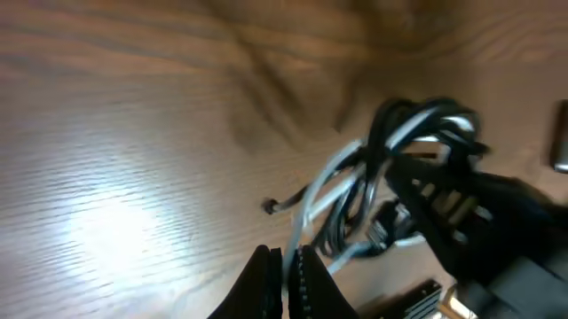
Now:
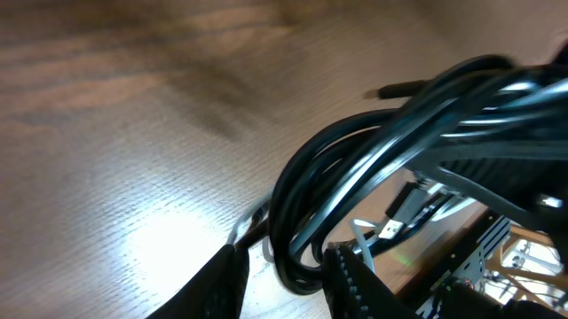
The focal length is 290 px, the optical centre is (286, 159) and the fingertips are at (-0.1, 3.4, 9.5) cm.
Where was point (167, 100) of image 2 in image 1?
[181, 91]
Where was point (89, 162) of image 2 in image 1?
[60, 127]
